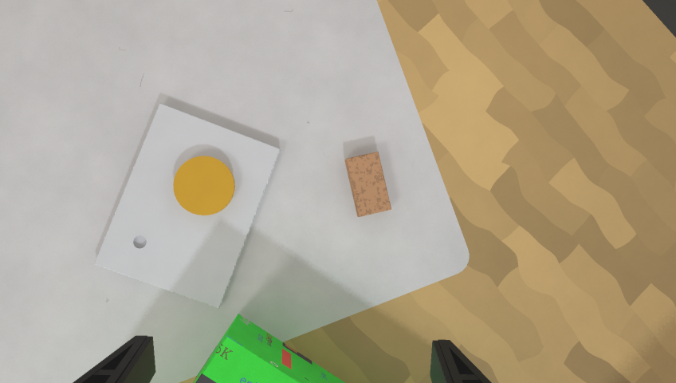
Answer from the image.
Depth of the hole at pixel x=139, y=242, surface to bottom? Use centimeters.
0.4

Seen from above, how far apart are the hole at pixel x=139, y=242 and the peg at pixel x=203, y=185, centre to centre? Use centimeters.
6.8

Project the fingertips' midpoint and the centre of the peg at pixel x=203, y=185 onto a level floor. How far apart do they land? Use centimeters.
9.3

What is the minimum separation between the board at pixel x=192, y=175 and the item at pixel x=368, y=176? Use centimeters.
5.6

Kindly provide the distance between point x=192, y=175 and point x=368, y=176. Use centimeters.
14.4

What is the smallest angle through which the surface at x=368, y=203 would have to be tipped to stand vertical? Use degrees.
90

